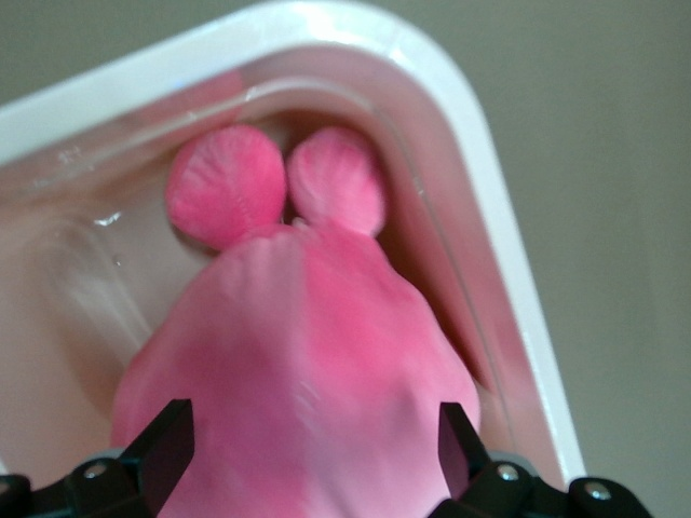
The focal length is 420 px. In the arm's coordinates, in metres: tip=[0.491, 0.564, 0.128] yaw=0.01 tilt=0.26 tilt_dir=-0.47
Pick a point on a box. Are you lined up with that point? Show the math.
Box: pixel (94, 261)
Going straight down, the gripper lands at: (319, 409)
Error right in the image: about -0.114 m
Error up in the image: about 0.040 m
Image right, in the arm's axes = (cos(yaw), sin(yaw)) = (cos(0.01), sin(0.01)) = (1.000, 0.010)
Image up, in the arm's axes = (-sin(yaw), cos(yaw)) = (-0.010, 1.000)
Move = error right * image right + error up * image up = -0.114 * (1.000, 0.010) + 0.040 * (-0.010, 1.000) = (-0.114, 0.039) m
New position = tip + move = (0.491, 0.564) + (-0.114, 0.039) = (0.377, 0.603) m
Length of the move = sqrt((-0.114)^2 + 0.039^2) = 0.120 m
Lined up (within 0.02 m)? 0.120 >= 0.02, so no
